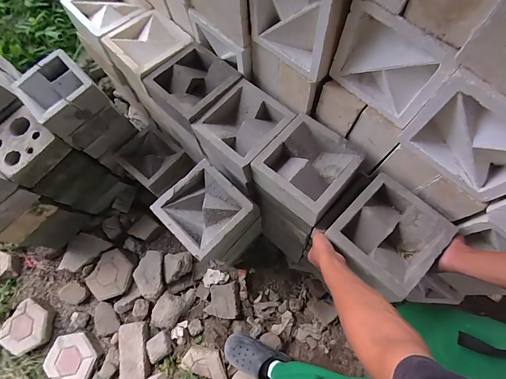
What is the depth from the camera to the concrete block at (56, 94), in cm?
97.3
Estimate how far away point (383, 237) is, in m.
0.608
